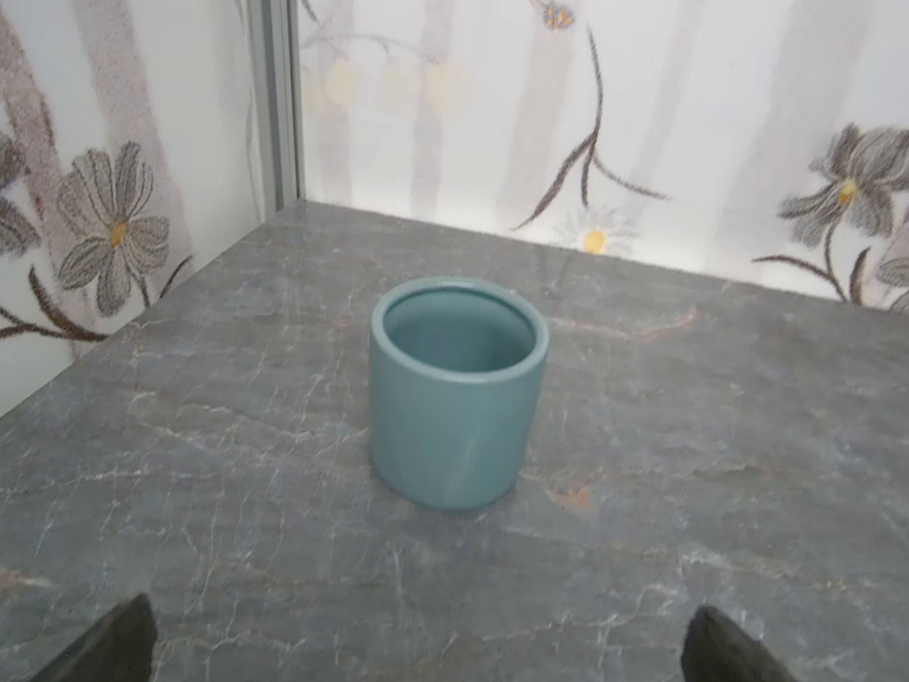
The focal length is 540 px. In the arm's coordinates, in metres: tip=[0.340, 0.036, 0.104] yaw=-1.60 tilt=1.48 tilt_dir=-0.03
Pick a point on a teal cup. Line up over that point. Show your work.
Teal cup: at (456, 396)
Spot straight below the gripper: below the image
Offset right in the image ≈ 0.019 m
Offset up in the image ≈ 0.102 m
Image right, in the arm's axes = (cos(yaw), sin(yaw)) = (cos(-1.60), sin(-1.60)) = (-0.029, -1.000)
Image up, in the arm's axes = (-sin(yaw), cos(yaw)) = (1.000, -0.029)
Move = offset right * image right + offset up * image up = 0.019 * (-0.029, -1.000) + 0.102 * (1.000, -0.029) = (0.101, -0.022) m
Goal = tip + move = (0.340, 0.036) + (0.101, -0.022) = (0.441, 0.014) m
Distance to move = sqrt(0.101^2 + (-0.022)^2) = 0.103 m
Lined up to begin with (within 0.02 m)? 0.103 >= 0.02, so no
